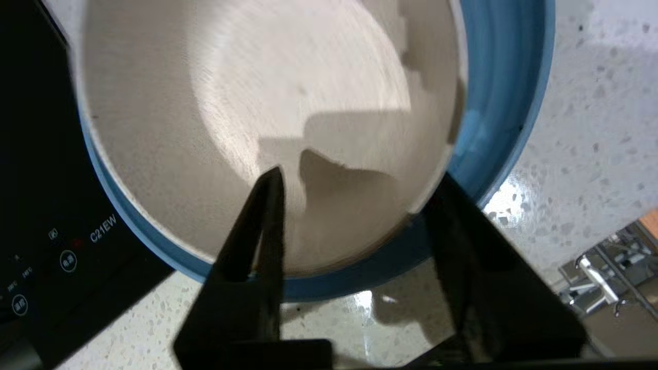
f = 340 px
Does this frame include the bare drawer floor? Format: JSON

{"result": false}

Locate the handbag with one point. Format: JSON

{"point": null}

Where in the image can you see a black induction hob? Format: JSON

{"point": [47, 216]}

